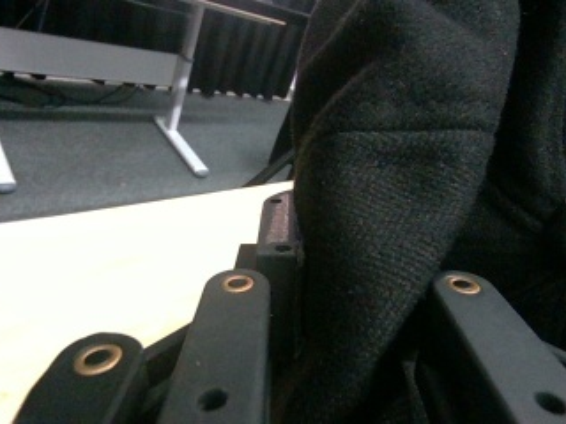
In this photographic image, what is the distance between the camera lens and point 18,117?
157.0 centimetres

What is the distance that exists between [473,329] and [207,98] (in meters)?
2.483

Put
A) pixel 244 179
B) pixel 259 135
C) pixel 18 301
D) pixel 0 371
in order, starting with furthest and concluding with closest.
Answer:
pixel 259 135 → pixel 244 179 → pixel 18 301 → pixel 0 371

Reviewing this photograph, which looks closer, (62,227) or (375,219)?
(375,219)

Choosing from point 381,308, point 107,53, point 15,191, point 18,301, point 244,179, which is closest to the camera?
point 381,308

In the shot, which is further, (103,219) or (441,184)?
(103,219)

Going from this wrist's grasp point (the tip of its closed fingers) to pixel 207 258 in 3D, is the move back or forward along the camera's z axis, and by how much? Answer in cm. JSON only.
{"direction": "forward", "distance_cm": 38.9}

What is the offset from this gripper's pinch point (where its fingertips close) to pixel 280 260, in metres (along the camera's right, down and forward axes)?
(-0.013, 0.003, -0.031)

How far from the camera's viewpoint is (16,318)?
0.353 metres

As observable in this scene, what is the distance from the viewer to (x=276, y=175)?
174.5cm

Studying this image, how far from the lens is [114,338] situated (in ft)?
0.201

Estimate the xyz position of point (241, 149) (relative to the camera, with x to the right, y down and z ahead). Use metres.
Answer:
(-0.214, -0.326, 2.000)

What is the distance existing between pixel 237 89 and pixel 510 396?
2568 mm

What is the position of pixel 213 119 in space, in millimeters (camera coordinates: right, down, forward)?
(-392, -523, 2174)

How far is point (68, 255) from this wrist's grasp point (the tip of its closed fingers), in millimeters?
401

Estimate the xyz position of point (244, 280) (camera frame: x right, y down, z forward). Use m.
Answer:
(-0.007, 0.013, 0.076)

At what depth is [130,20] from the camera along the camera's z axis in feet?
5.807

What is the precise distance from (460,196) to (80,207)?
4.666 ft

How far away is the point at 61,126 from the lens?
1625mm

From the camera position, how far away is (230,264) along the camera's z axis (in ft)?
1.672

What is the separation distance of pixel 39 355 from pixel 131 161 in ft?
4.484

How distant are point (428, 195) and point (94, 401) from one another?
2.52 inches

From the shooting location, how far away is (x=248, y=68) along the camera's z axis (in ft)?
7.864

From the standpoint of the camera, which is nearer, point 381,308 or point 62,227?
point 381,308

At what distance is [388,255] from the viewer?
7.2 cm

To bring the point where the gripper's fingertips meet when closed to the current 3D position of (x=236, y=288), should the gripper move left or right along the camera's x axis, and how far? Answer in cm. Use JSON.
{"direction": "left", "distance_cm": 2.1}
